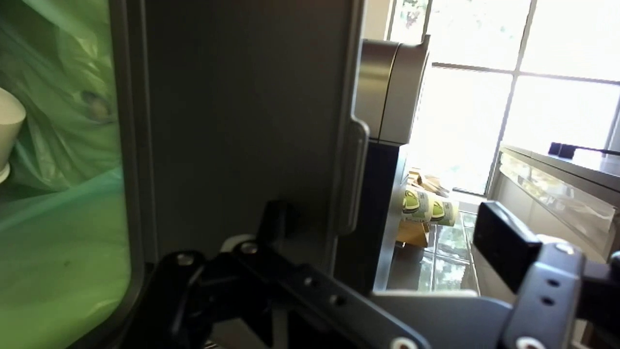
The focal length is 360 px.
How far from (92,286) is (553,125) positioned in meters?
3.786

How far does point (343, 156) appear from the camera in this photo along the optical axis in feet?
0.493

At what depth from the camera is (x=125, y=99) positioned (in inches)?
7.24

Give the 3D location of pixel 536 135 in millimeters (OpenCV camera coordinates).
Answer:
(2035, -368, 3241)

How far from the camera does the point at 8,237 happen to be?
215mm

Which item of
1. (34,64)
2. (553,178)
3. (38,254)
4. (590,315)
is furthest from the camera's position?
(553,178)

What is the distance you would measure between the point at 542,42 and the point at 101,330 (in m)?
3.827

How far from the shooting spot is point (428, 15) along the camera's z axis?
3.425 meters

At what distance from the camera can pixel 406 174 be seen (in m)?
0.403

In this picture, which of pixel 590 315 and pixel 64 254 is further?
pixel 64 254

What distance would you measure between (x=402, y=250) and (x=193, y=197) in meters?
0.999

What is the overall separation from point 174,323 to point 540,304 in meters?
0.086

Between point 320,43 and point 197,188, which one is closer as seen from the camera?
point 320,43

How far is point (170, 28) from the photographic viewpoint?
16.4 centimetres

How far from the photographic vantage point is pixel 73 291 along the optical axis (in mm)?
212

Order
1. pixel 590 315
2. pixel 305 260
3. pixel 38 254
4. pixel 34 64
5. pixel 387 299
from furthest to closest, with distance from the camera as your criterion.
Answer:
pixel 38 254
pixel 34 64
pixel 305 260
pixel 590 315
pixel 387 299

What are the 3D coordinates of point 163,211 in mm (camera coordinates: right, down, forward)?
(-84, 20, 199)

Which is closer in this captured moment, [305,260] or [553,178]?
[305,260]

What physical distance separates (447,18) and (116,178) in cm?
378.2

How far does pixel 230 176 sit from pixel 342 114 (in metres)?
0.065

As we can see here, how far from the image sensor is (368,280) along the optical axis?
0.351 m

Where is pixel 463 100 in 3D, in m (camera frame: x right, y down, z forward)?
(1.448, -0.723, 3.417)

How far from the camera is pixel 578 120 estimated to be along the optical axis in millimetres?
3116
